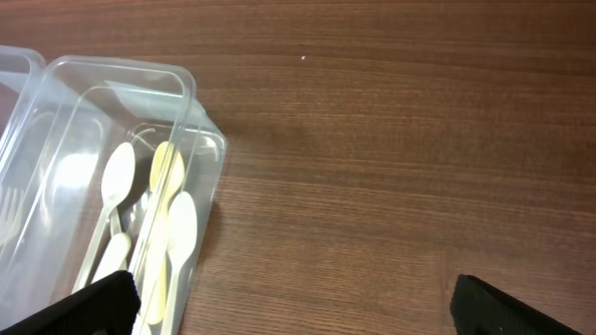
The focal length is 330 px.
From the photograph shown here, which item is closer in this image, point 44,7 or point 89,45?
point 89,45

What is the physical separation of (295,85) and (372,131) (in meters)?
0.089

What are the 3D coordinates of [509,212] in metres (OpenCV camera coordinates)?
(0.169, 0.036, 0.260)

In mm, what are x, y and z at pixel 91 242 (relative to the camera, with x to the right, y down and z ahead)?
(-194, 70, 302)

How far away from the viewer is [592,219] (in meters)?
0.250

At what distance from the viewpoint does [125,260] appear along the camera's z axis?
0.906 feet

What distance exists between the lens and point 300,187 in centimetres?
29.1

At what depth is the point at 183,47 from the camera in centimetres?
35.9

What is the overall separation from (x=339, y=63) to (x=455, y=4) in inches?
5.11

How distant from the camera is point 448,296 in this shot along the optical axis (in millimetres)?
248

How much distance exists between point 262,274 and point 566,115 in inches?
11.42

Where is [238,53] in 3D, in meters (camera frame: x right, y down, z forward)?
(-0.063, -0.121, 0.345)

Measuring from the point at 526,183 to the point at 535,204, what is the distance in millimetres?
18

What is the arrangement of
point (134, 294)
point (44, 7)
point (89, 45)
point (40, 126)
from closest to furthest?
point (134, 294) → point (40, 126) → point (89, 45) → point (44, 7)

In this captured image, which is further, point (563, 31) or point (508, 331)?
point (563, 31)

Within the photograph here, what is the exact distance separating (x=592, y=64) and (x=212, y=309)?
39.1cm

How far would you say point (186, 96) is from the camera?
22.6 centimetres

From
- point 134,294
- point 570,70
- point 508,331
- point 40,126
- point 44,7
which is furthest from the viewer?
point 44,7

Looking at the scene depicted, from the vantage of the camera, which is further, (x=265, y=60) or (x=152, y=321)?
(x=265, y=60)

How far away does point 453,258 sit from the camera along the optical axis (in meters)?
0.256

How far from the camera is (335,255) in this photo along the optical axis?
0.270 metres

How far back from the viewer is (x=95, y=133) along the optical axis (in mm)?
312

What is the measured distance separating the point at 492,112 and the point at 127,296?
12.01 inches
